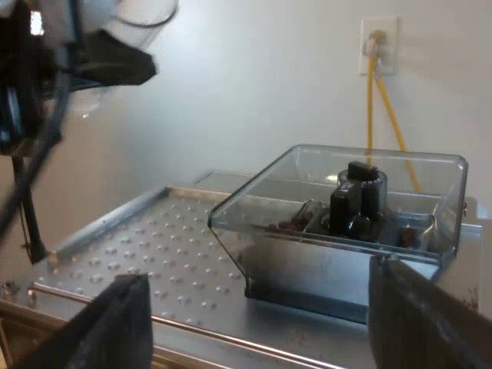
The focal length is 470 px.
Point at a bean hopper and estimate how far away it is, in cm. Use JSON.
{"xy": [303, 194], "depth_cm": 39.7}
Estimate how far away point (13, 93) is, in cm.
20.6
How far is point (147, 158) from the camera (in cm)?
134.3
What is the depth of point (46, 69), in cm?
21.1
